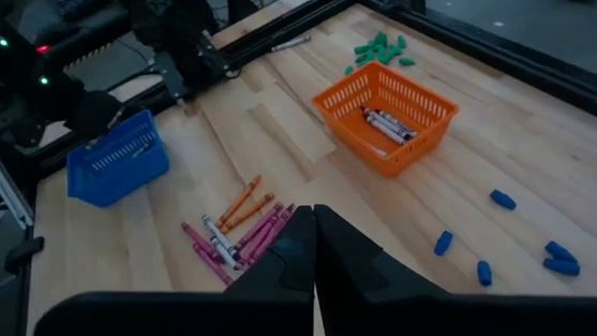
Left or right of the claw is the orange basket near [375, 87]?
Right
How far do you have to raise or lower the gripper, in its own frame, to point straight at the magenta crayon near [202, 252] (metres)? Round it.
Down by 0.21m
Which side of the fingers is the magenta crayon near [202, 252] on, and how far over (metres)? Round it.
Left by 0.10m
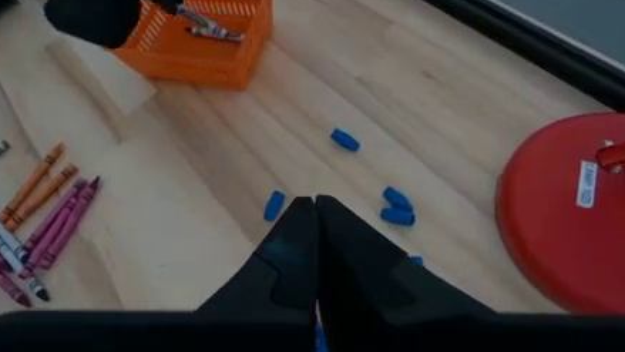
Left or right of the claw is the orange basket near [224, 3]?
Left
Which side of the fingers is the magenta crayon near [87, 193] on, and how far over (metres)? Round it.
Left by 0.18m
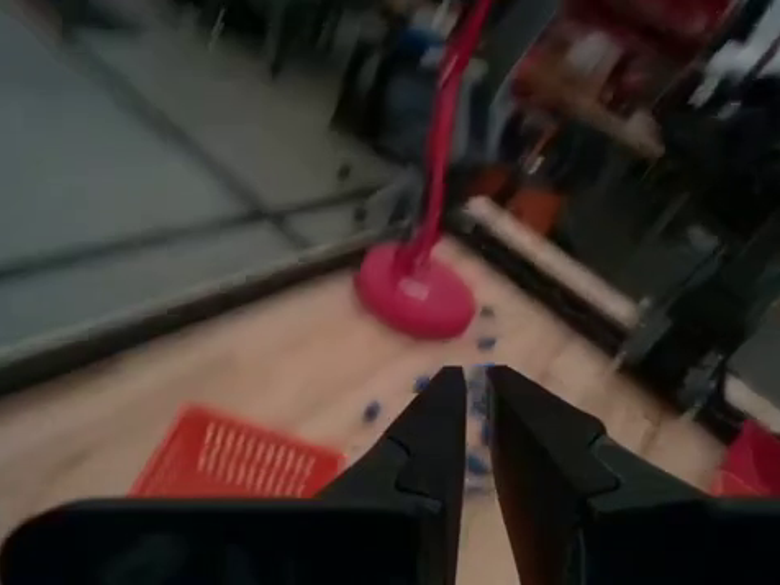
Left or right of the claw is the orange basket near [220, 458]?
Left
